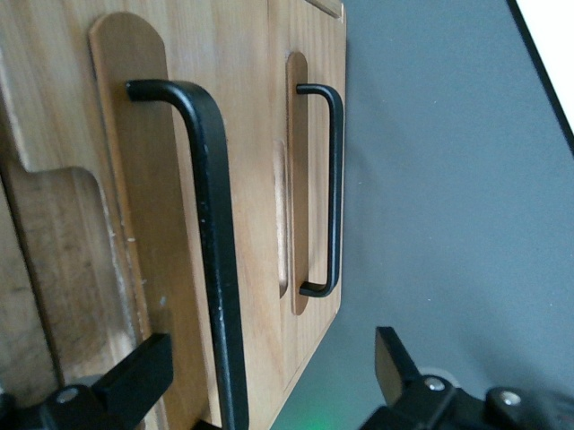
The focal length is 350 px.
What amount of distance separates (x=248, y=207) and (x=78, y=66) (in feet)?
0.38

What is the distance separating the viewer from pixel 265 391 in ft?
0.84

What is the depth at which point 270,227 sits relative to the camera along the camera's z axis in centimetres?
23.7

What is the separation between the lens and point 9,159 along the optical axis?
9.8 centimetres

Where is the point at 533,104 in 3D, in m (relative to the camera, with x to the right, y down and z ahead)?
(0.211, -0.097, 0.298)

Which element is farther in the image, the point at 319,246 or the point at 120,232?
the point at 319,246

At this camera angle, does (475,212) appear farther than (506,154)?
Yes

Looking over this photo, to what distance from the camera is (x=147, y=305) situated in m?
0.14

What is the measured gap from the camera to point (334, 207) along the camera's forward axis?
259mm

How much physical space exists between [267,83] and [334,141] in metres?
0.06

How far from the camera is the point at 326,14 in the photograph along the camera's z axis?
28.7 centimetres

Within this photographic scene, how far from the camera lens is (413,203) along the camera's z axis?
0.37m

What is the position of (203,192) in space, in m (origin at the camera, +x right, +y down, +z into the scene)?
(-0.029, -0.008, 0.115)

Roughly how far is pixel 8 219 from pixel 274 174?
154 millimetres

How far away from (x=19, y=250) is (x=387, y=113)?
1.083ft

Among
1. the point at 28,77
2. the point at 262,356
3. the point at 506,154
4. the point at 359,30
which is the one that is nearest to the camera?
the point at 28,77

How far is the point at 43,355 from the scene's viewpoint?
0.368ft

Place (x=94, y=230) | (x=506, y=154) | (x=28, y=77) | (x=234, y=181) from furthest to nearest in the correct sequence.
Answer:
(x=506, y=154)
(x=234, y=181)
(x=94, y=230)
(x=28, y=77)

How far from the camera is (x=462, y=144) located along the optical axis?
0.33m

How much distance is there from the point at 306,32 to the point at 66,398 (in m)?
0.26

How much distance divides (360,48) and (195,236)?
0.28 meters

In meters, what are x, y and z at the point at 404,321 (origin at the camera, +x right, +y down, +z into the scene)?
(0.137, 0.129, 0.418)

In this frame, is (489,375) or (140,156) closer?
(140,156)
